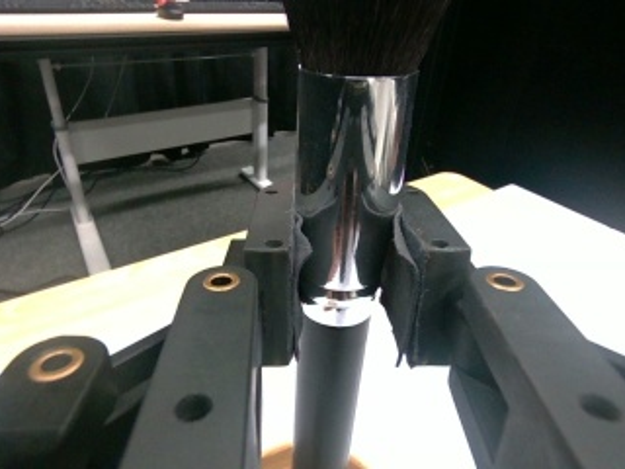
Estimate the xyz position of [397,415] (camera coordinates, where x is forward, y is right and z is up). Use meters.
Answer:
(0.268, 0.054, -0.114)

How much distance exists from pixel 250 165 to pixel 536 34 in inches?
55.77

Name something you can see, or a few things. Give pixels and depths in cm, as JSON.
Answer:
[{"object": "chrome collar", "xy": [348, 196], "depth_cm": 8.3}]

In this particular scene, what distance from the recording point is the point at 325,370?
98 millimetres

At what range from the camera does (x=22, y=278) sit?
133.9 centimetres

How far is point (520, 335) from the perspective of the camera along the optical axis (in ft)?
0.203

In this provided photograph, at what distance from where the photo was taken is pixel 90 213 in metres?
1.604

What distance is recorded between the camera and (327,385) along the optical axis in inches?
3.93

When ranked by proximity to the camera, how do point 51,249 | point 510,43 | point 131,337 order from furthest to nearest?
1. point 51,249
2. point 510,43
3. point 131,337

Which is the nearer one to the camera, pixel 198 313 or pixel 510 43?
pixel 198 313

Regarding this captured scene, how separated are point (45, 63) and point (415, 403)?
140.7 centimetres

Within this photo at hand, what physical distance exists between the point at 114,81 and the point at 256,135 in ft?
1.899

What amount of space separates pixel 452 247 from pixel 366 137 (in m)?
0.026

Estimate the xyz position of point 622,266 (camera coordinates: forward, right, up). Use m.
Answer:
(0.431, 0.315, -0.033)

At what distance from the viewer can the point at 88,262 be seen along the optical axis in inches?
54.97

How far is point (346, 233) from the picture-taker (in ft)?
0.285

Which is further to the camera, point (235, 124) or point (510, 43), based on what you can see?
point (235, 124)

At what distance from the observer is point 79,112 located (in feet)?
5.131
